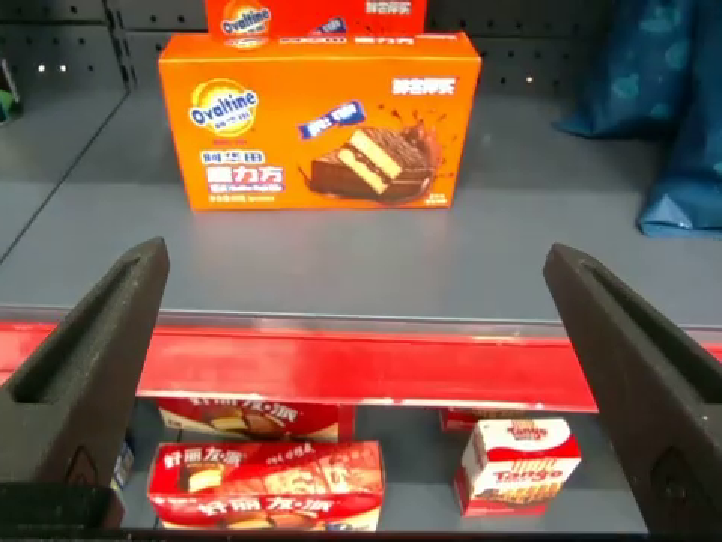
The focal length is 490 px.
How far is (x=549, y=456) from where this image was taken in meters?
0.528

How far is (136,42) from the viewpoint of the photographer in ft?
1.476

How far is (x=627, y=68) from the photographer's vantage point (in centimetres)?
40.3

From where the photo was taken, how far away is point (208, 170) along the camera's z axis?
30.4 cm

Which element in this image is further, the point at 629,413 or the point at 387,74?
the point at 387,74

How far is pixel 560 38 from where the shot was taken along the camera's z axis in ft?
1.569

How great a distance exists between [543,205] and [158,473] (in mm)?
449

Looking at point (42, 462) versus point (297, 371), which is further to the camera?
point (297, 371)

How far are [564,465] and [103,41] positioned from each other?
24.78 inches

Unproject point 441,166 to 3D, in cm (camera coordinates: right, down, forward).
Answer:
(5.0, -6.6, 31.6)

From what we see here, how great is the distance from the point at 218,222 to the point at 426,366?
16.1cm

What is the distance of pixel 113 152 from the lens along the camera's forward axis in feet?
1.231

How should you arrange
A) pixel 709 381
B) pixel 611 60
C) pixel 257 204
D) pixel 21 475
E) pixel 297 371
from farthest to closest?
pixel 611 60 > pixel 257 204 > pixel 297 371 > pixel 709 381 > pixel 21 475

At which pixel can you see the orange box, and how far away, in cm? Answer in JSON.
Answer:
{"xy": [318, 121], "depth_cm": 28.7}

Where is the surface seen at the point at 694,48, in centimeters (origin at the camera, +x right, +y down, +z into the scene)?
(24.2, -16.2, 37.4)

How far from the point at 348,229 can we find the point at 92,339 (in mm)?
241

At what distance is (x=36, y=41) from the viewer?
0.438 metres

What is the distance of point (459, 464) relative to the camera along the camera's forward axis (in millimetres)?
604
